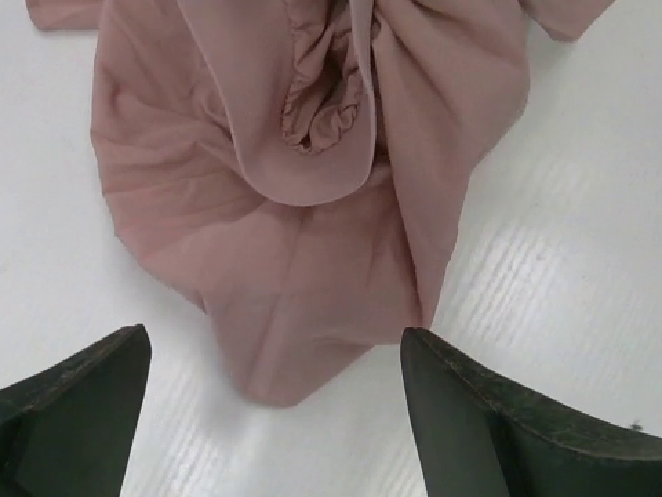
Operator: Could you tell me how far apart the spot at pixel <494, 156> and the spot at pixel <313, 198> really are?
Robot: about 0.128 m
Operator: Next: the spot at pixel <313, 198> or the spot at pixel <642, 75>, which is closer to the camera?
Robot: the spot at pixel <313, 198>
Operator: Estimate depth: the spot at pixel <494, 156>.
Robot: about 0.280 m
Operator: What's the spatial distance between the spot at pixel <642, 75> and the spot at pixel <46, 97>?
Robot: about 0.309 m
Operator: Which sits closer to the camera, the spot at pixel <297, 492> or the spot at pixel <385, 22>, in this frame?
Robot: the spot at pixel <385, 22>
